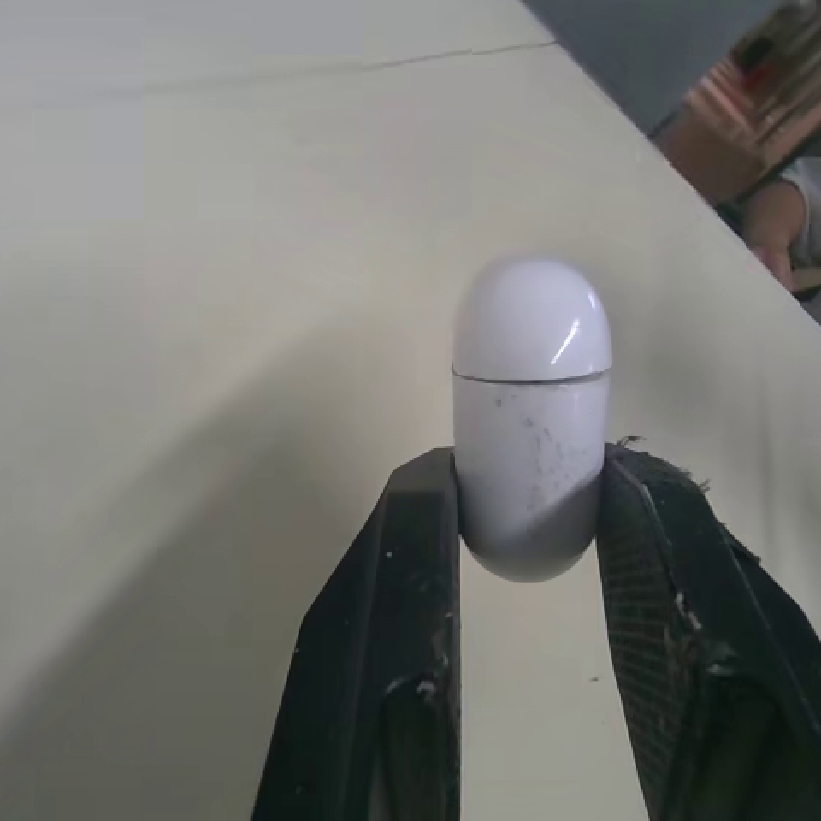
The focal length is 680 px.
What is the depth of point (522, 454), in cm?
8.1
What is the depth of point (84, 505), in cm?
13.3
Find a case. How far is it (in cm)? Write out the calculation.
Pixel: (529, 411)
Opposite edges: (531, 259), (531, 580)
Apparent size = 580 - 259 = 321 px
Real size ≈ 4.1 cm
Distance from the camera = focal length * real size / apparent size = 680 * 4.1 / 321 = 8.7 cm
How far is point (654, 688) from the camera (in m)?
0.068
